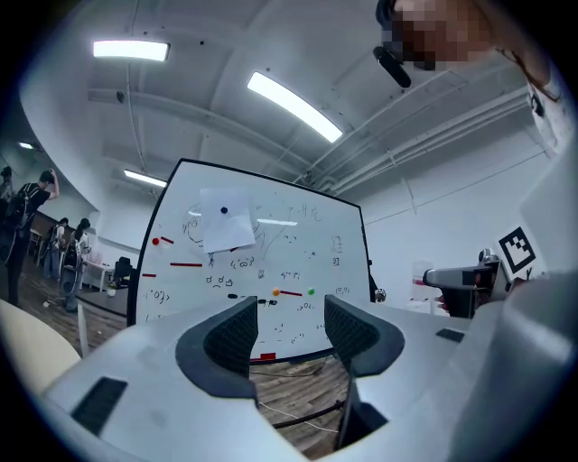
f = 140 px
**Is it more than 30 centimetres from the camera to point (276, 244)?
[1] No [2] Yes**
2

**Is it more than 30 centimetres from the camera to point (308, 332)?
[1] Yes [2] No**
1

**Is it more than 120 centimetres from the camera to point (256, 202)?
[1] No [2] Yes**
1

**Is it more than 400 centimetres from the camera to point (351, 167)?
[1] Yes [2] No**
2

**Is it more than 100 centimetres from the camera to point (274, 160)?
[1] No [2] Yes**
2

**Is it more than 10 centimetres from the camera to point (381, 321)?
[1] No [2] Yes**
1

